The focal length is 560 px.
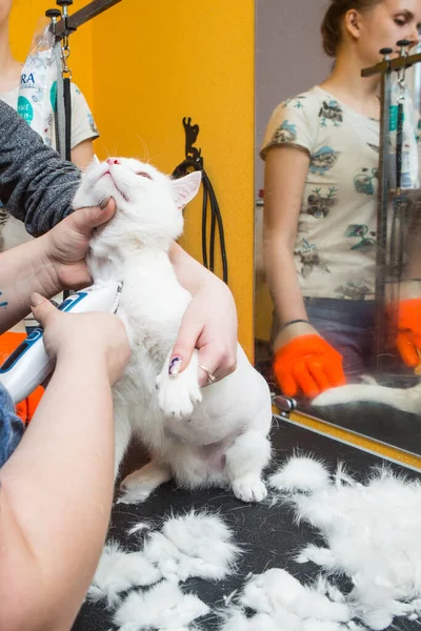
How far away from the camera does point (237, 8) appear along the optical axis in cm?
147

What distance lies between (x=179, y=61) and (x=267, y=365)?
0.99 m

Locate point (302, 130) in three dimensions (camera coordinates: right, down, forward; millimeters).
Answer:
(223, -447, 1348)

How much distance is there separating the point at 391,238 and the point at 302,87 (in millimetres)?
448

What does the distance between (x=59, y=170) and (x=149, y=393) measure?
406 mm

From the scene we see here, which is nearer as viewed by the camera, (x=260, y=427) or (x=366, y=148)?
(x=260, y=427)

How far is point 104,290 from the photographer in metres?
0.78

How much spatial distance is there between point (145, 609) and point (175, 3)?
5.66 feet

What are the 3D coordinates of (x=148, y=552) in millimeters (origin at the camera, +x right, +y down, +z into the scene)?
(-81, 313, 736)

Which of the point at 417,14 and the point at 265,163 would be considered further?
the point at 265,163

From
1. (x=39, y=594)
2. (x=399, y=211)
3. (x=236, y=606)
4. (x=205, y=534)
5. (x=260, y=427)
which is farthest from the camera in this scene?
(x=399, y=211)

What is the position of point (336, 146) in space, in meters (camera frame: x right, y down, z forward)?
(0.29, -0.38, 1.27)

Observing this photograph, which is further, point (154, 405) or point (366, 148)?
point (366, 148)

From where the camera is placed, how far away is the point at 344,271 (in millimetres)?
1304

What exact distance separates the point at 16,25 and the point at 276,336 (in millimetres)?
1512

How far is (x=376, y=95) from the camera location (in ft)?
3.74

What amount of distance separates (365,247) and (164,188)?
542 millimetres

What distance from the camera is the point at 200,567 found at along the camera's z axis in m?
0.69

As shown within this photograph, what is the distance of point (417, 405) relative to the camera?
117cm

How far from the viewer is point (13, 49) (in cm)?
200

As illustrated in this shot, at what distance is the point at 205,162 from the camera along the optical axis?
1661 millimetres

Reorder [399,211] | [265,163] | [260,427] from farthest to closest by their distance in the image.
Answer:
[265,163] > [399,211] > [260,427]

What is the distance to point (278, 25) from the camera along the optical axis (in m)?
1.35
